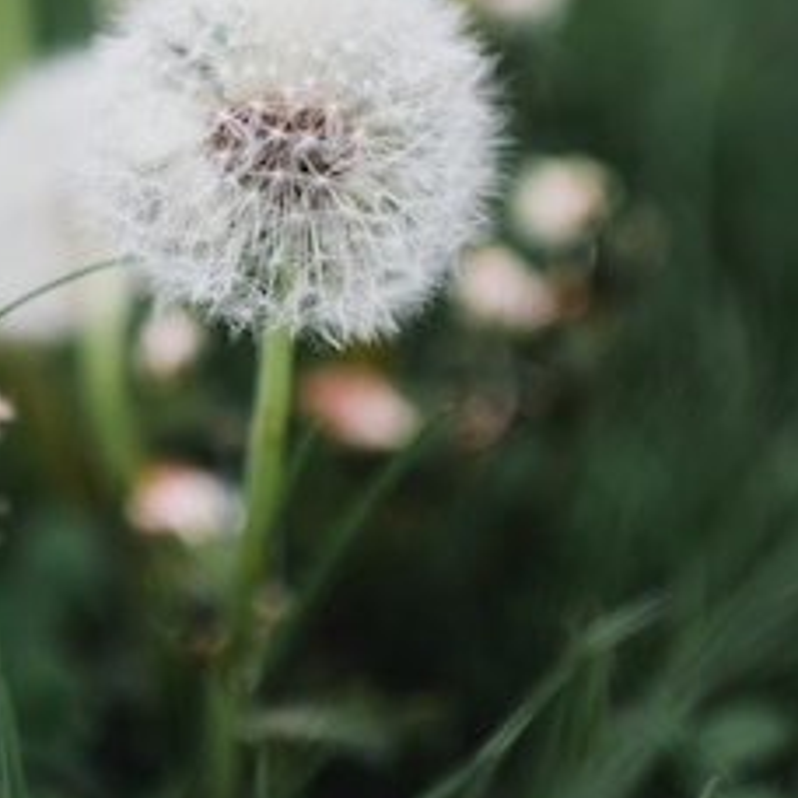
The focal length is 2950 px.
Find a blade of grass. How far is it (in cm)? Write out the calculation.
Location: (341, 547)
Endpoints: (260, 680), (432, 418)
Size in the image = √((432 - 260)² + (680 - 418)²) = 313 px
Actual size ≈ 3.6 cm
Distance = focal length × actual size / size in the image = 2950 × 3.6 / 313 = 33.9 cm
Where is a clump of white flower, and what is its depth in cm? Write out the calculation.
Location: (292, 138)
Endpoints: (99, 43), (481, 225)
Size in the image = √((481 - 99)² + (225 - 43)²) = 423 px
Actual size ≈ 4.4 cm
Distance = focal length × actual size / size in the image = 2950 × 4.4 / 423 = 30.7 cm
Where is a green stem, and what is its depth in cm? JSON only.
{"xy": [246, 575], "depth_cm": 33.3}
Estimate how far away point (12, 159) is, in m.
0.401
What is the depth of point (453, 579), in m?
0.414
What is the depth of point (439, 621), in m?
0.412
